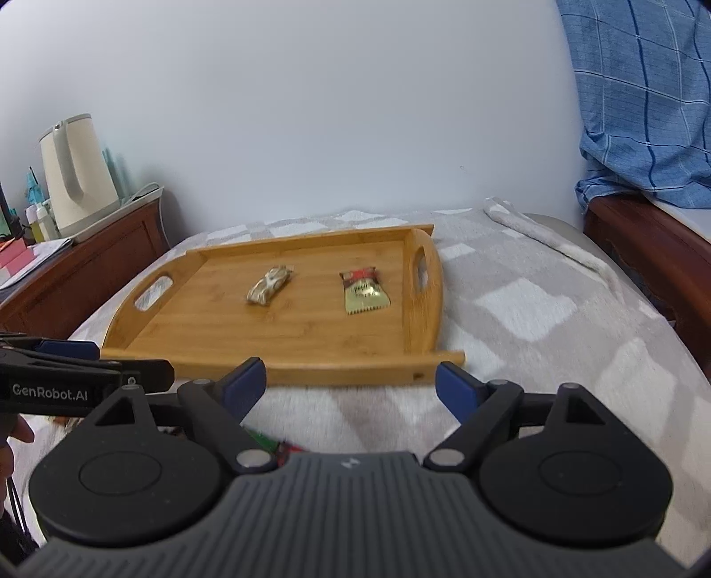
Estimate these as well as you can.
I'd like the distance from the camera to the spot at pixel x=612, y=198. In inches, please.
Roughly 17.6 in from the viewpoint.
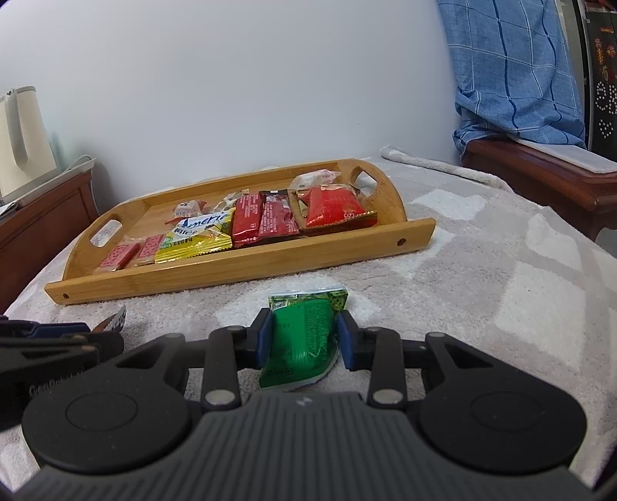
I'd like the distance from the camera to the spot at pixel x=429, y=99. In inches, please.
Roughly 23.6 in from the viewpoint.
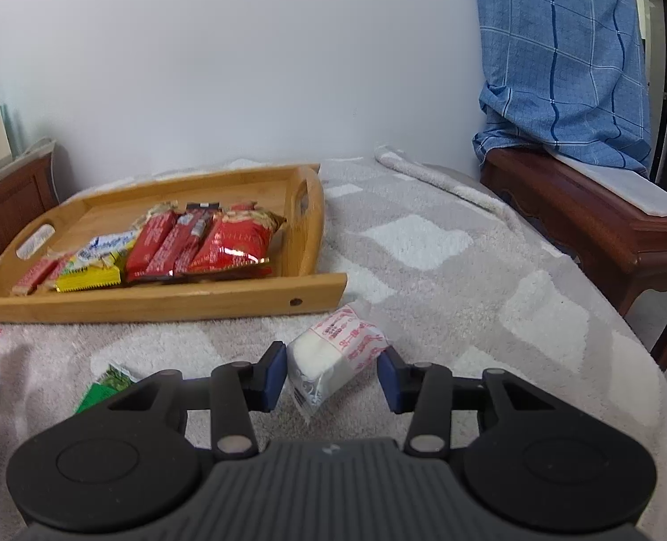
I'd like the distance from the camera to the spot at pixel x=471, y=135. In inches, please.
Roughly 23.9 in from the viewpoint.
